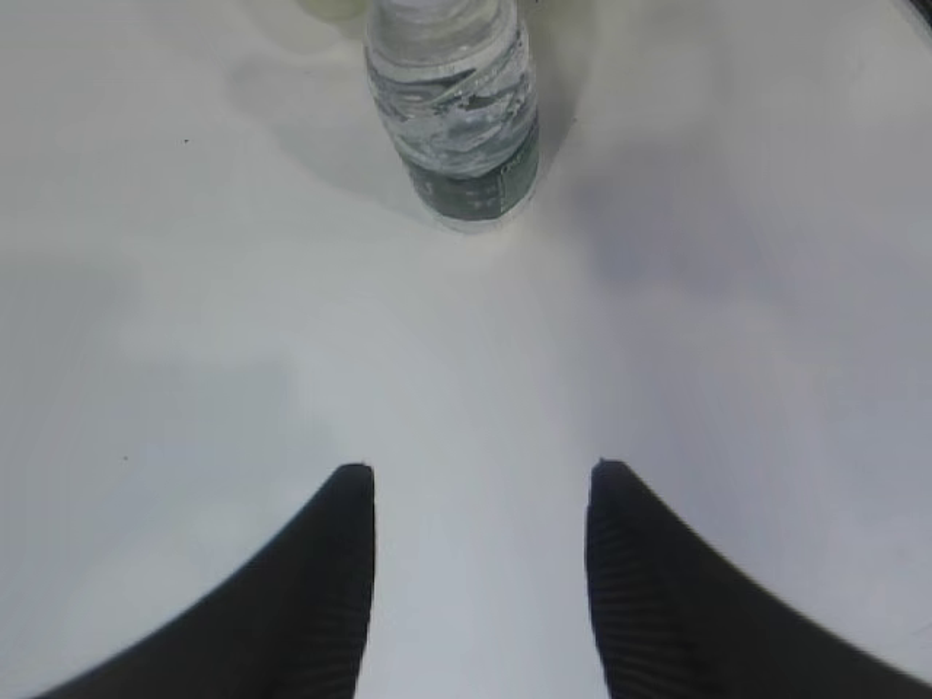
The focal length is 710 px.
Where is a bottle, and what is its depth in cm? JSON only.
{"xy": [447, 61], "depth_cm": 21.2}
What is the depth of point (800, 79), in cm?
34.4
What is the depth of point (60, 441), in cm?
35.1
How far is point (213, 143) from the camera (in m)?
0.37
